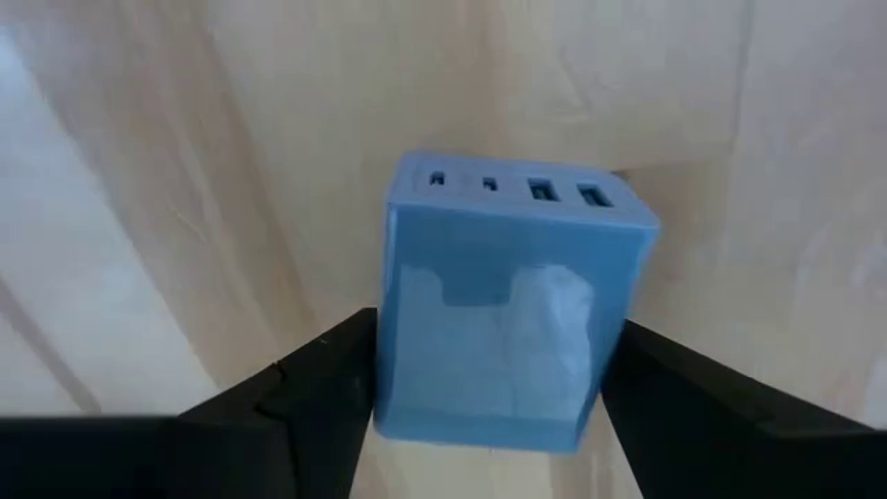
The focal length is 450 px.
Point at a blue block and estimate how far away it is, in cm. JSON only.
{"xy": [521, 236], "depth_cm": 7.4}
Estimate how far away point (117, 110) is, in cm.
9.0
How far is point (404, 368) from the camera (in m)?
0.087
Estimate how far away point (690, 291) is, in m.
0.108
